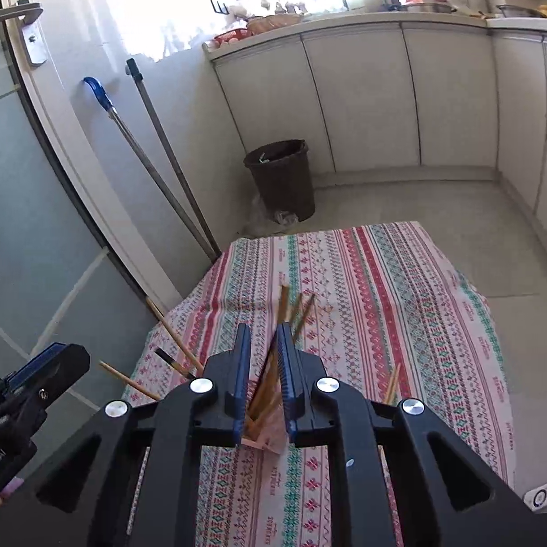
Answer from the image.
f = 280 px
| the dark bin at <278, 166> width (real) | 0.214 m |
